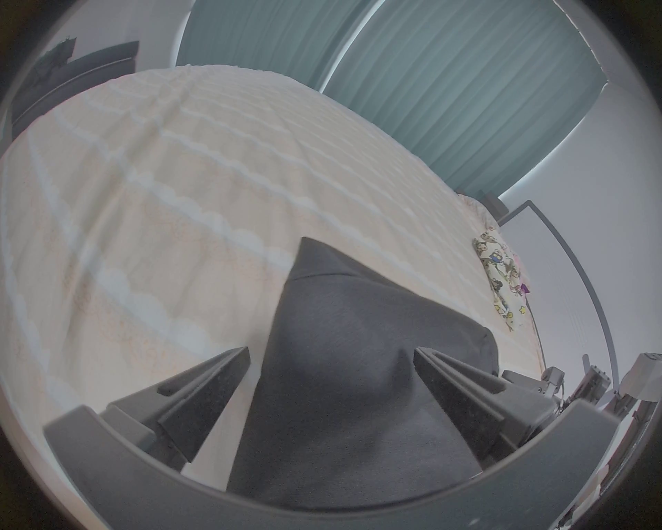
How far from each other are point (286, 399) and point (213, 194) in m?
0.156

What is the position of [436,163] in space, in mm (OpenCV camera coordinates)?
(892, -855, 1246)

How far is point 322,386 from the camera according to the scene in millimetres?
80

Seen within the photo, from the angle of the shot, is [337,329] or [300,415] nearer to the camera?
[300,415]

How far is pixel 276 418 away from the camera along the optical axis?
65 millimetres

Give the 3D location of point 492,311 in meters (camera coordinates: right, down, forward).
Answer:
(0.377, 0.107, 0.321)

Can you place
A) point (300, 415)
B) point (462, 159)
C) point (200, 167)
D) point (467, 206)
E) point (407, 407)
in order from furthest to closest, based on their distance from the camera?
point (462, 159) > point (467, 206) > point (200, 167) > point (407, 407) > point (300, 415)

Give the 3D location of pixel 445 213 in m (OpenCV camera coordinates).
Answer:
(0.365, -0.164, 0.497)

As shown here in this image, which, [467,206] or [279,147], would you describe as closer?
[279,147]

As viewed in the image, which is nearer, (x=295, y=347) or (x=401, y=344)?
(x=295, y=347)

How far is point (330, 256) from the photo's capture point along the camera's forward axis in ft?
0.425

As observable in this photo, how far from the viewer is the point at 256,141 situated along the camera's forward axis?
19.9 cm

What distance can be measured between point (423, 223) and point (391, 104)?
1313 mm

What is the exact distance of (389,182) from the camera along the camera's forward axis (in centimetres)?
35.3

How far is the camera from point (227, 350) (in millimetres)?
83

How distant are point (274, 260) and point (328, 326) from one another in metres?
0.062

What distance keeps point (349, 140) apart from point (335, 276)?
42.8 centimetres

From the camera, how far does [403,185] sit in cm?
40.4

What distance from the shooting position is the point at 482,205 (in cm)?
100.3

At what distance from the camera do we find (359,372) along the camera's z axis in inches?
3.59

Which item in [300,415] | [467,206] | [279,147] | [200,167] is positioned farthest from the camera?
[467,206]

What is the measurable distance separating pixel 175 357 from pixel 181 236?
0.252 feet

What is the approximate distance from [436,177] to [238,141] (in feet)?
3.652
